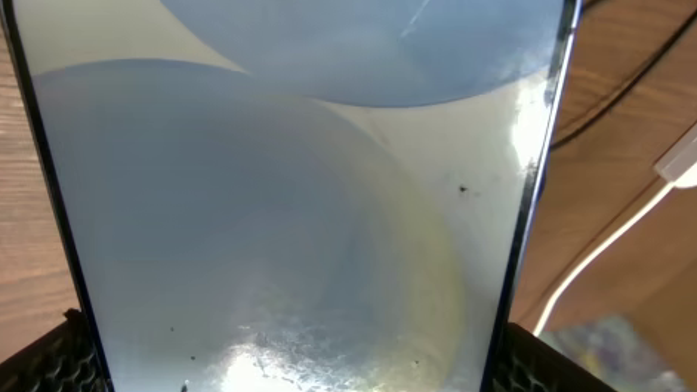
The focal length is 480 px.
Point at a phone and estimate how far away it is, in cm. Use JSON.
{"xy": [290, 80], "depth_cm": 6.5}
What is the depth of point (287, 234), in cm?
7.6
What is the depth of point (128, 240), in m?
0.077
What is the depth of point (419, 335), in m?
0.085
